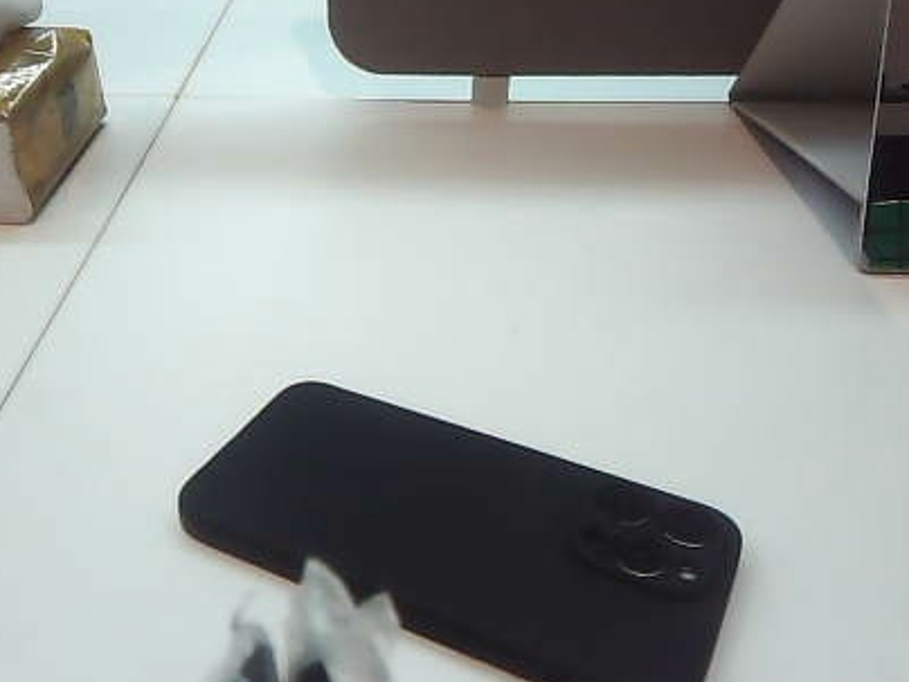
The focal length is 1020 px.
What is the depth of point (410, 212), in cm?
51.7
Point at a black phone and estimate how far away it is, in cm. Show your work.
Pixel: (565, 572)
Endpoints: (213, 461), (719, 629)
Span in the image = √((719 - 213)² + (629 - 461)²) = 533 px
Physical span ≈ 16.0 cm
Distance = focal length × physical span / span in the image = 1020 × 16.0 / 533 = 30.6 cm
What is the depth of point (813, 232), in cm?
49.4
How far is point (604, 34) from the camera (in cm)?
61.8
